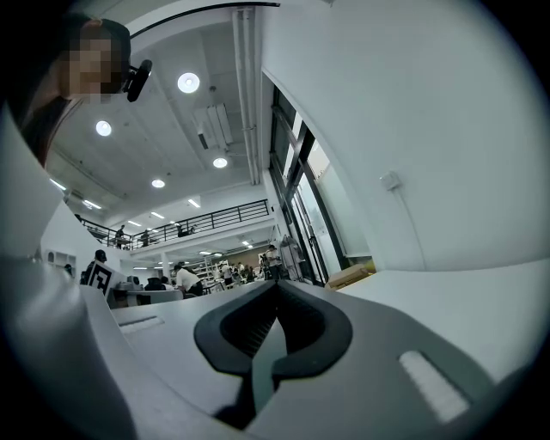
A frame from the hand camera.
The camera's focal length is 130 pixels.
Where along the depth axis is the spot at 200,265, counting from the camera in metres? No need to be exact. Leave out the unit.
4.8
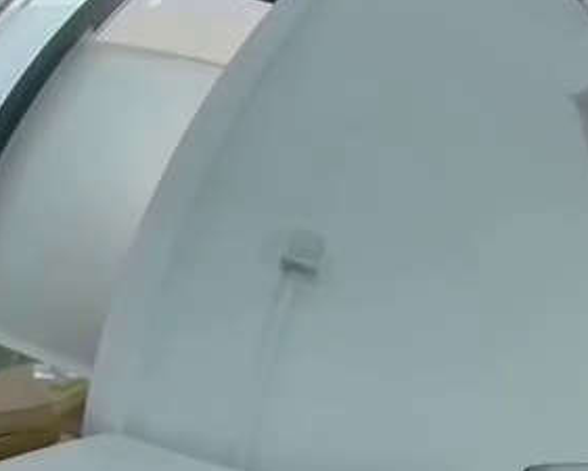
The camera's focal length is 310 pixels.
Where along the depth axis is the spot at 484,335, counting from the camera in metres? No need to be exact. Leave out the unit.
0.7
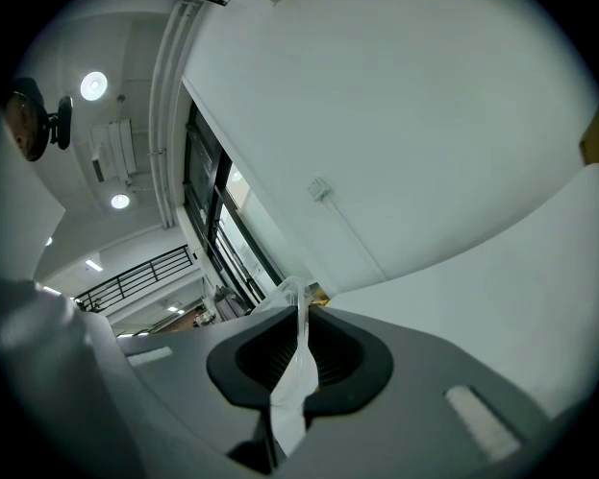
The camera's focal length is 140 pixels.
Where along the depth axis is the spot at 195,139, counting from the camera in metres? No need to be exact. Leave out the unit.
2.1
